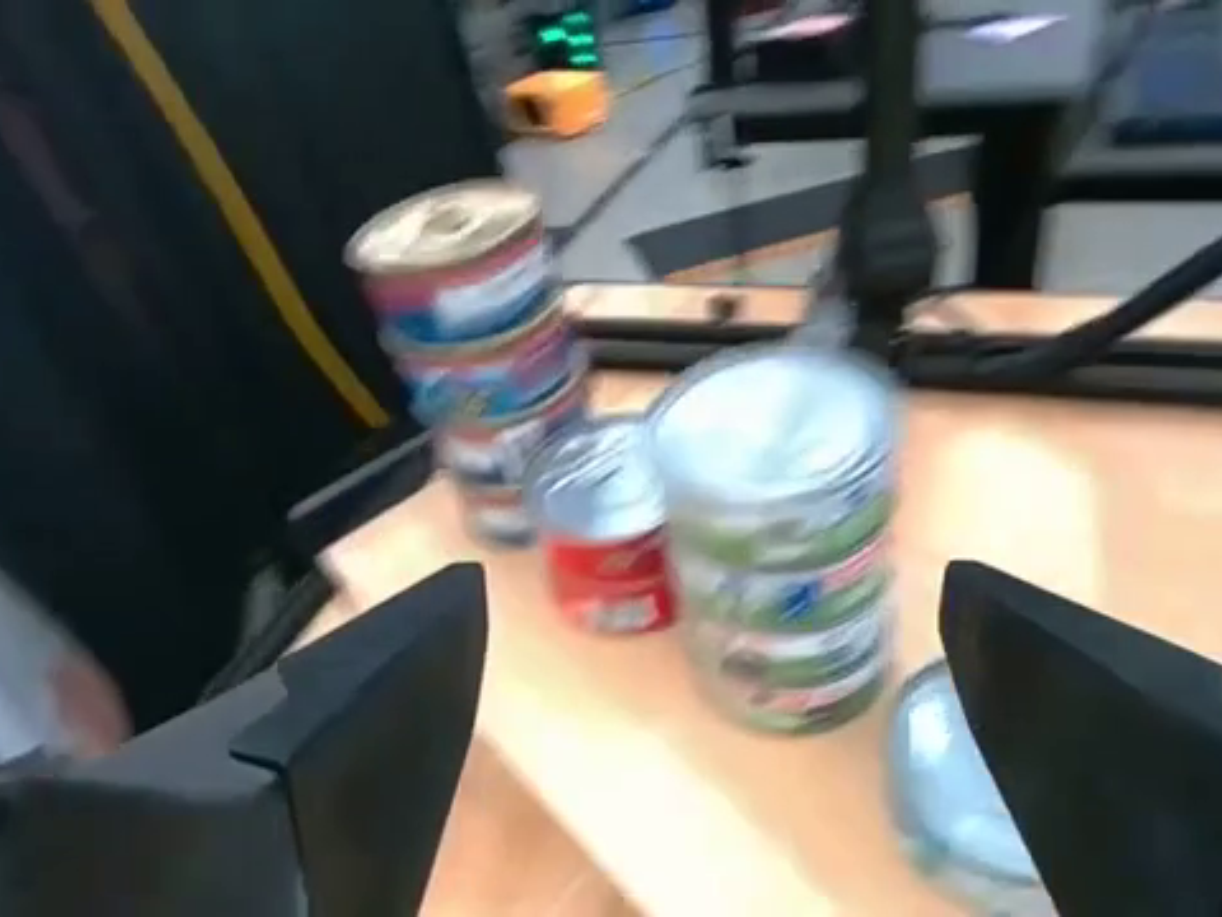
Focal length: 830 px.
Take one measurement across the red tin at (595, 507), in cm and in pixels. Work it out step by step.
Real size: about 11.0 cm
Endpoints: (585, 410), (608, 633)
Size in pixels = sqrt((608 - 585)^2 + (633 - 410)^2) = 224 px
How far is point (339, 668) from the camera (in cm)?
7.6
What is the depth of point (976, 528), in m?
0.608
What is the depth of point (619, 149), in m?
4.086
